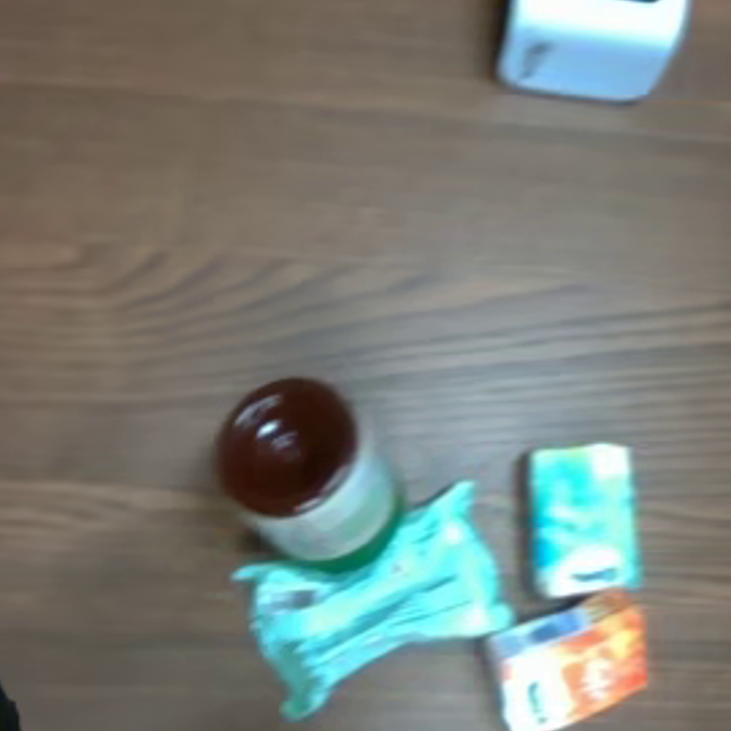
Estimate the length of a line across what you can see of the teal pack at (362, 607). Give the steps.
Physical span ≈ 12.1 cm
Opposite edges: (260, 648), (491, 556)
Apparent span = √((491 - 260)² + (648 - 556)²) = 249 px
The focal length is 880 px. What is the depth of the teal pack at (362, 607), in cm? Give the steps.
Depth = focal length × physical span / apparent span = 880 × 12.1 / 249 = 42.8 cm
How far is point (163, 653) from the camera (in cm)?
43.1
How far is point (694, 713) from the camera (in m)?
0.467
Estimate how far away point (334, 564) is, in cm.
41.0
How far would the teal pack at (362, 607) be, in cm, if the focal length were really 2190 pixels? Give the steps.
Depth = focal length × physical span / apparent span = 2190 × 12.1 / 249 = 106.4 cm
